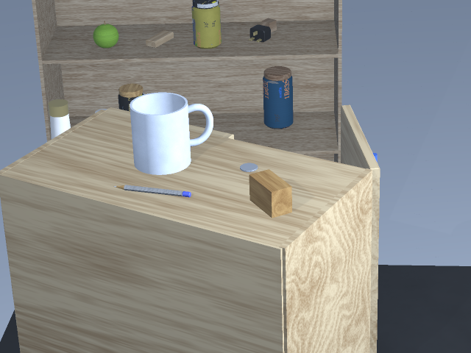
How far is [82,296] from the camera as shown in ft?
5.691

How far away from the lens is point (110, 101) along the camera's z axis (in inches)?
139.11

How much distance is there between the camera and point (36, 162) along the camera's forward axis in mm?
1755

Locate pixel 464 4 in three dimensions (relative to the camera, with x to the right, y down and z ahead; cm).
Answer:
(104.7, -78.5, 588.8)

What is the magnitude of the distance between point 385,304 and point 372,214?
0.923 feet

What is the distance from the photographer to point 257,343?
1599mm

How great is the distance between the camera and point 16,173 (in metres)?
1.726

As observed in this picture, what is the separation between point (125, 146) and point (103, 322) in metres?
0.246

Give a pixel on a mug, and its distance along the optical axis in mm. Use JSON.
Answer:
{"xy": [164, 132], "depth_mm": 1681}

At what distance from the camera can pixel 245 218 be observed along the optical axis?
5.215 feet

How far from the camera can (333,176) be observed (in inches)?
66.40

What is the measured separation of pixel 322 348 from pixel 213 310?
6.45 inches

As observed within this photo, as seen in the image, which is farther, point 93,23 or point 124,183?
point 93,23

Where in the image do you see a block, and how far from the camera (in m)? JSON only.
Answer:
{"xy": [270, 193], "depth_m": 1.576}

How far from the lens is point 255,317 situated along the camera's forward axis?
1585mm

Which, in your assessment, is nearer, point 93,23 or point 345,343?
point 345,343

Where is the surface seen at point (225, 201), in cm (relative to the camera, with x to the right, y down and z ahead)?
(-1.3, 3.2, 163.2)

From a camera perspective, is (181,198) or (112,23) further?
(112,23)

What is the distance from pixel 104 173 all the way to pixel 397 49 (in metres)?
3.827
